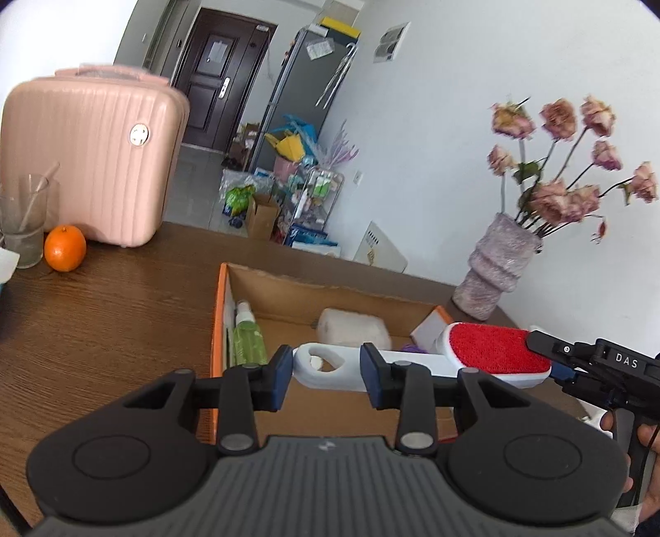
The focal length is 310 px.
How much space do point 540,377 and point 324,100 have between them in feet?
9.73

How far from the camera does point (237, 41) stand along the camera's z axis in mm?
3256

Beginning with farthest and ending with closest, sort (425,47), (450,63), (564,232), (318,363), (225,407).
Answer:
1. (425,47)
2. (450,63)
3. (564,232)
4. (318,363)
5. (225,407)

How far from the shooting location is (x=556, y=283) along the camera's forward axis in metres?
0.65

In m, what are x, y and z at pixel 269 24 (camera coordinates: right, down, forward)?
(-0.828, -3.536, 3.203)

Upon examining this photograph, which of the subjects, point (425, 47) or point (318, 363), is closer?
point (318, 363)

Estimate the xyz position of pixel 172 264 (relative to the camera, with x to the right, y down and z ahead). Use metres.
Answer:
(-0.225, -0.016, 0.407)

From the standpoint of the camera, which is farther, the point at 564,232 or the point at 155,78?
the point at 564,232

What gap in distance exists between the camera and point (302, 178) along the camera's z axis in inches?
80.60

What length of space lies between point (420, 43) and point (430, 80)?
382mm

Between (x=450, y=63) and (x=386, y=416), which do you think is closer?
(x=386, y=416)

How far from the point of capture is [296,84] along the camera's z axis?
7.995 feet

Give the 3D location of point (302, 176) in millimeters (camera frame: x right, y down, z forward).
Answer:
(-178, -696, 2072)

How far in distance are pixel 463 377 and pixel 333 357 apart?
66 millimetres

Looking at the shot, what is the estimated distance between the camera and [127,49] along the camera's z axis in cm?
160.8

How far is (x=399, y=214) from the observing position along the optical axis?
140.5 cm

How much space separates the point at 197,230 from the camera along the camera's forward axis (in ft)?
1.69

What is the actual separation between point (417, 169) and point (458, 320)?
94.3 centimetres

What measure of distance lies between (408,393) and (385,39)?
2.48m

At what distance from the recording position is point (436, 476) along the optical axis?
0.05 m

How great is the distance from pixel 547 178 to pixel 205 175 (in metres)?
3.25

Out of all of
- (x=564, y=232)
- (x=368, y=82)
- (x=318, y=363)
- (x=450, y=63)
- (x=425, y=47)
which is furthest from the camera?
(x=368, y=82)

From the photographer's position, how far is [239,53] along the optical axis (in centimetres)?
337.8
